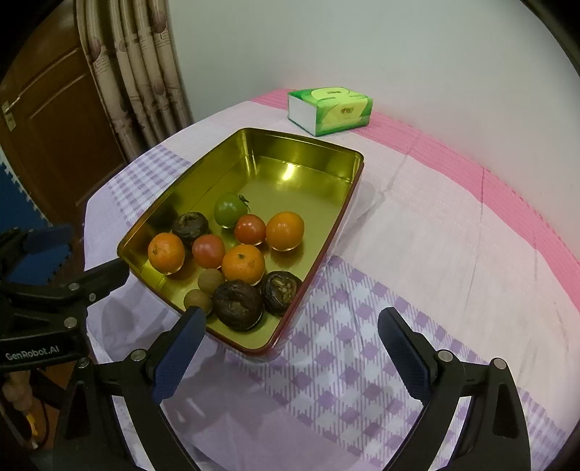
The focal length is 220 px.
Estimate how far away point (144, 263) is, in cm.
20.8
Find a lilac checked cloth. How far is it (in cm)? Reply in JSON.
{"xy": [362, 325], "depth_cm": 17.4}
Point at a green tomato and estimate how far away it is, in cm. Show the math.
Pixel: (229, 209)
Endpoints: (216, 223), (242, 195)
Apparent size = √((242 − 216)² + (223 − 195)²) = 38 px
Actual size ≈ 3.9 cm
Depth = focal length × actual size / apparent size = 220 × 3.9 / 38 = 22.6 cm
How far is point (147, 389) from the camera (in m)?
0.048
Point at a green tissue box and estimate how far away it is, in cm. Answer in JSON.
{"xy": [330, 109], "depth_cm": 31.2}
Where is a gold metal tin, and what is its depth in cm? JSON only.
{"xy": [300, 139], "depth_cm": 25.8}
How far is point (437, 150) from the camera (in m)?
0.341
